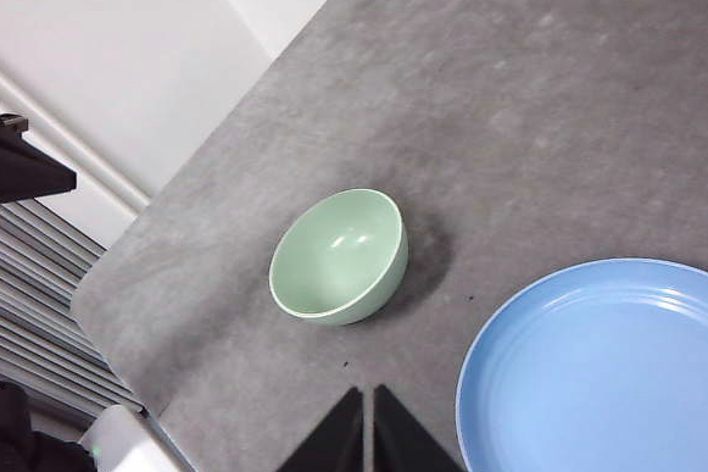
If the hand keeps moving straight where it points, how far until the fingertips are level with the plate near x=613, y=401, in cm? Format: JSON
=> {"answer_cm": 20}
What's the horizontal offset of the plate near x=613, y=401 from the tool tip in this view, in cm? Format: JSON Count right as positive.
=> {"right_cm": 16}
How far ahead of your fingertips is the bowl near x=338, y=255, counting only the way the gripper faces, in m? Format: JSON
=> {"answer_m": 0.42}
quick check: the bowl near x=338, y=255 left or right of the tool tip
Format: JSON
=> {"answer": "left"}
